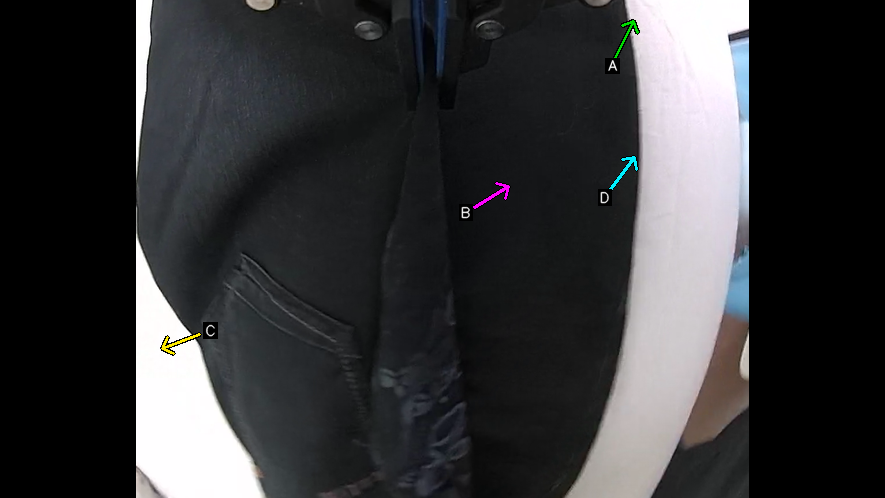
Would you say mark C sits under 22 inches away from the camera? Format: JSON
{"answer": true}
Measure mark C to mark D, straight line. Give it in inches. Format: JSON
{"answer_in": 15.2}
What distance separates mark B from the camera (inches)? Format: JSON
{"answer_in": 5.4}
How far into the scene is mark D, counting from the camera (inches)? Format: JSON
{"answer_in": 5.7}
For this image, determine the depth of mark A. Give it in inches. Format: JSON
{"answer_in": 5.2}
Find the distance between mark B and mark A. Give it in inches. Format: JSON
{"answer_in": 4.4}
